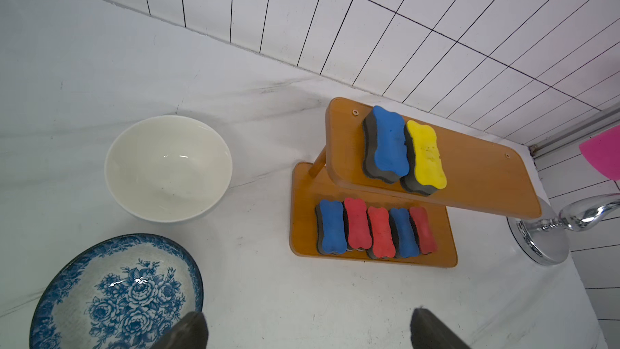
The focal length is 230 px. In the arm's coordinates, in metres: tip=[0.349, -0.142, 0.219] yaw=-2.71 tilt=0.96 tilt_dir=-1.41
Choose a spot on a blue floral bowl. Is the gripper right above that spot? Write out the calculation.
Blue floral bowl: pixel (126, 289)
Going straight down, the gripper lands at: (240, 310)
Gap right in the image ≈ -0.116 m
Gap up in the image ≈ 0.019 m
Image right, in the arm's axes = (cos(yaw), sin(yaw)) = (cos(-2.71), sin(-2.71)) = (-0.908, -0.418)
Image up, in the arm's axes = (-sin(yaw), cos(yaw)) = (0.418, -0.908)
Move = gap right * image right + gap up * image up = -0.116 * (-0.908, -0.418) + 0.019 * (0.418, -0.908) = (0.113, 0.031) m
Target = tip + move = (0.349, -0.142) + (0.113, 0.031) = (0.462, -0.111) m
Length of the move = sqrt(0.113^2 + 0.031^2) = 0.117 m
Lined up (within 0.02 m)? 0.117 >= 0.02, so no
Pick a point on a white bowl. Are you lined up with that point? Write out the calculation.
White bowl: pixel (168, 160)
Going straight down, the gripper lands at: (240, 310)
Gap right in the image ≈ -0.109 m
Gap up in the image ≈ 0.161 m
Image right, in the arm's axes = (cos(yaw), sin(yaw)) = (cos(-2.71), sin(-2.71)) = (-0.908, -0.418)
Image up, in the arm's axes = (-sin(yaw), cos(yaw)) = (0.418, -0.908)
Move = gap right * image right + gap up * image up = -0.109 * (-0.908, -0.418) + 0.161 * (0.418, -0.908) = (0.166, -0.101) m
Target = tip + move = (0.349, -0.142) + (0.166, -0.101) = (0.515, -0.243) m
Length of the move = sqrt(0.166^2 + (-0.101)^2) = 0.194 m
Lined up (within 0.02 m)? 0.194 >= 0.02, so no
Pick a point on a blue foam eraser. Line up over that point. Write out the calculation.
Blue foam eraser: pixel (401, 231)
Going straight down, the gripper lands at: (240, 310)
Gap right in the image ≈ 0.219 m
Gap up in the image ≈ 0.097 m
Image right, in the arm's axes = (cos(yaw), sin(yaw)) = (cos(-2.71), sin(-2.71)) = (-0.908, -0.418)
Image up, in the arm's axes = (-sin(yaw), cos(yaw)) = (0.418, -0.908)
Move = gap right * image right + gap up * image up = 0.219 * (-0.908, -0.418) + 0.097 * (0.418, -0.908) = (-0.158, -0.180) m
Target = tip + move = (0.349, -0.142) + (-0.158, -0.180) = (0.191, -0.322) m
Length of the move = sqrt((-0.158)^2 + (-0.180)^2) = 0.240 m
Lined up already (within 0.02 m)? 0.240 >= 0.02, so no
